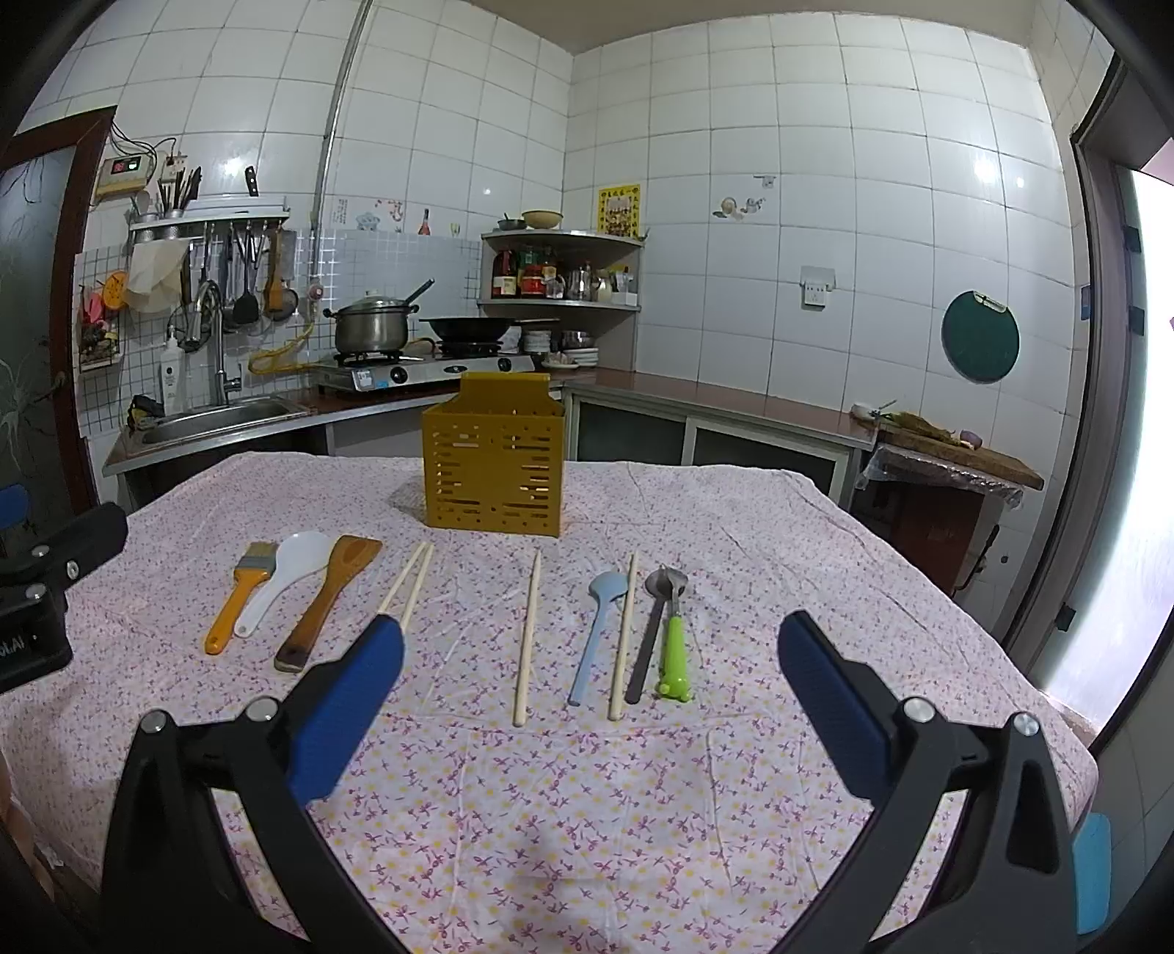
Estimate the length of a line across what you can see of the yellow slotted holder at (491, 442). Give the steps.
True span ≈ 15.0 cm
Edge pixels: (424, 450), (562, 455)
Span in the image = √((562 − 424)² + (455 − 450)²) = 138 px
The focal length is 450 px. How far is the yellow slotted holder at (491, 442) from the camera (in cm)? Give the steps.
Distance = focal length × true span ÷ span in the image = 450 × 15.0 ÷ 138 = 48.9 cm
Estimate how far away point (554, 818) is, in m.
0.18
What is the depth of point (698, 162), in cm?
165.3
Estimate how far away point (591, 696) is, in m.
0.27
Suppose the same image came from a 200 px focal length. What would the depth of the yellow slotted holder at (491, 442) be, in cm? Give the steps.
Distance = focal length × true span ÷ span in the image = 200 × 15.0 ÷ 138 = 21.7 cm
